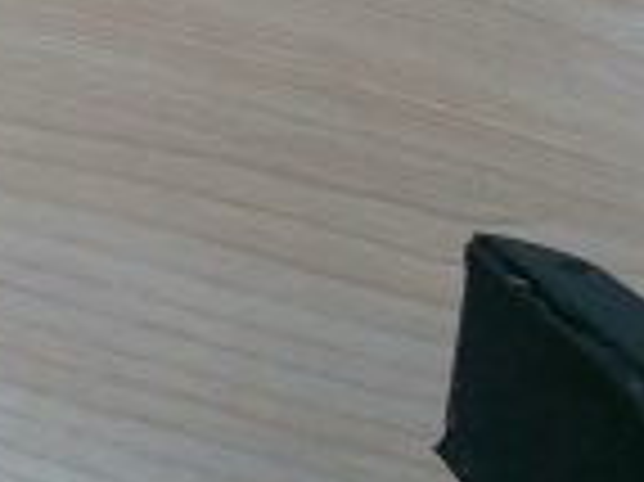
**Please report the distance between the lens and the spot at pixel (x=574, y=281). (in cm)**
About 9.5 cm.

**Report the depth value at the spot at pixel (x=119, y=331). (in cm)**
About 15.7 cm.

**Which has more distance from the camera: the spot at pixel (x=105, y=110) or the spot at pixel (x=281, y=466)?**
The spot at pixel (x=105, y=110).

